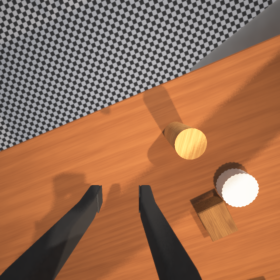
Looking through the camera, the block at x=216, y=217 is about 26.5 cm away.
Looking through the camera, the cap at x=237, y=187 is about 25.7 cm away.
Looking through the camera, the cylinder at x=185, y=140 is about 17.9 cm away.
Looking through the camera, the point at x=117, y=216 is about 29.2 cm away.
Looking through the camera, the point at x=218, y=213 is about 26.3 cm away.
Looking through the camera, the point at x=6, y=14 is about 100.6 cm away.
